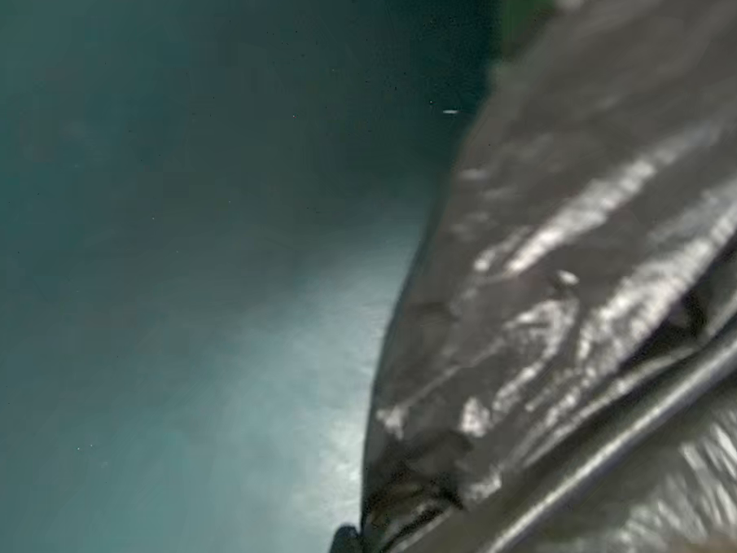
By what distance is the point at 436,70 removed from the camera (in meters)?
0.184

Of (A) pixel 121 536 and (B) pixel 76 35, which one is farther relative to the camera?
(A) pixel 121 536

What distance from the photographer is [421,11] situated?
0.595ft

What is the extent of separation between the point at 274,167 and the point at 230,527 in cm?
12.4

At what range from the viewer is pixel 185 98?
181 millimetres

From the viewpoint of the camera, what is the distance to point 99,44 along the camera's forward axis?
17.7 cm

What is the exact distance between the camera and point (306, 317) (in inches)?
7.66

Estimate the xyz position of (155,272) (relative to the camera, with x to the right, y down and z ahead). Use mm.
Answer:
(-74, -2, 189)

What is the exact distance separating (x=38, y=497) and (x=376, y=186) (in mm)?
160

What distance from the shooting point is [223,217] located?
188 mm

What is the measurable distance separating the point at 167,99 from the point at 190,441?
0.112m

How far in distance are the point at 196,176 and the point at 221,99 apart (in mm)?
26

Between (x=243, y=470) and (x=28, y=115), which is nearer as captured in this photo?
(x=28, y=115)

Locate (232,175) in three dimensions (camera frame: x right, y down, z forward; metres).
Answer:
(-0.047, -0.033, 0.186)

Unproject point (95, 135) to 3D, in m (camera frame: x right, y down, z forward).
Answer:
(-0.092, -0.044, 0.181)

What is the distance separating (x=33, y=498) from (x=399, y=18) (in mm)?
204

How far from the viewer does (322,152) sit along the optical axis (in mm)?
186

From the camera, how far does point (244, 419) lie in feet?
0.653

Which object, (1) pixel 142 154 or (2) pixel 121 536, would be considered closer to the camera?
(1) pixel 142 154

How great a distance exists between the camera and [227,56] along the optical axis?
180 millimetres

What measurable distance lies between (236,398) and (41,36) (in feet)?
0.429
